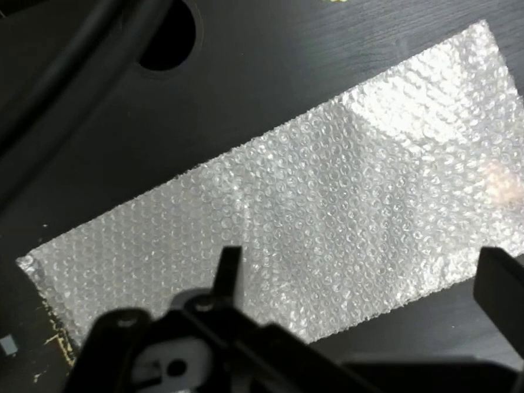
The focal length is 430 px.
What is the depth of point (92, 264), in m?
0.46
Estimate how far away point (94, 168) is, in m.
0.44
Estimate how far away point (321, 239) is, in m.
0.43
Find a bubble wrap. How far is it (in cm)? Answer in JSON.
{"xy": [301, 200], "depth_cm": 42.9}
